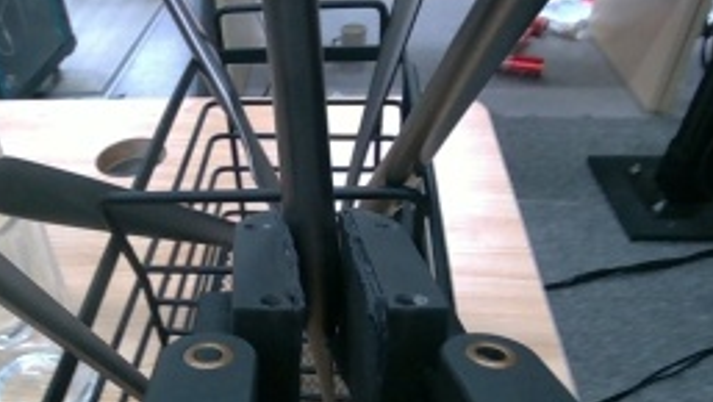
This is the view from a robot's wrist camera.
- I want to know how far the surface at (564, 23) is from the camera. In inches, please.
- Around 86.0 inches.
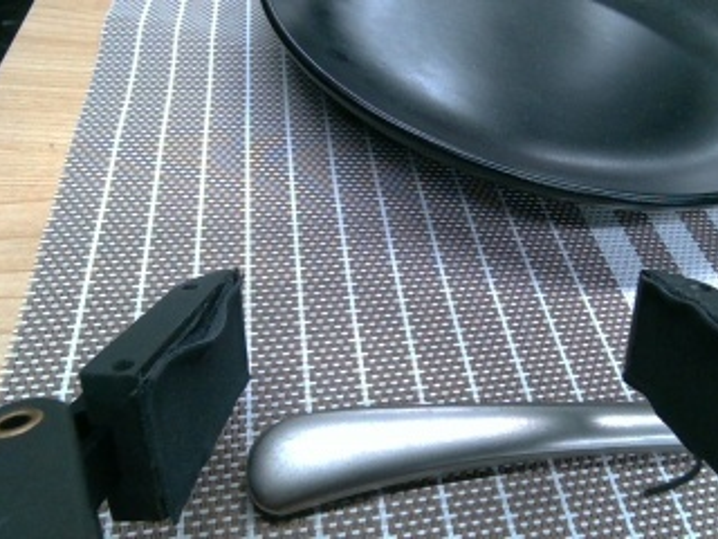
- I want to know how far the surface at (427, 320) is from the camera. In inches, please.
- Around 4.9 inches.
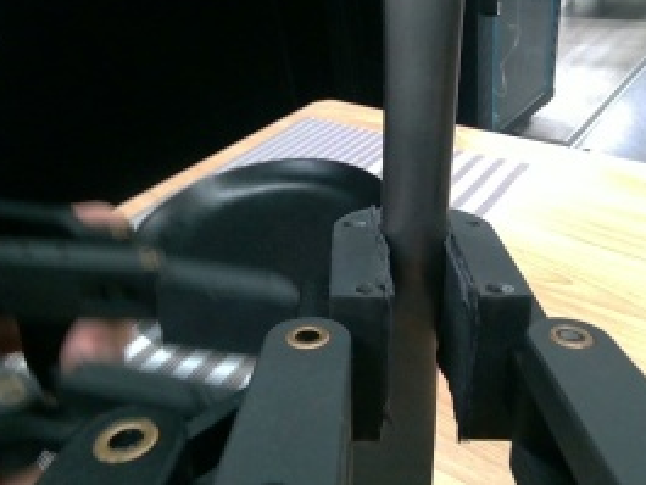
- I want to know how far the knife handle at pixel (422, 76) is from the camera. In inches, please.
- Around 2.9 inches.
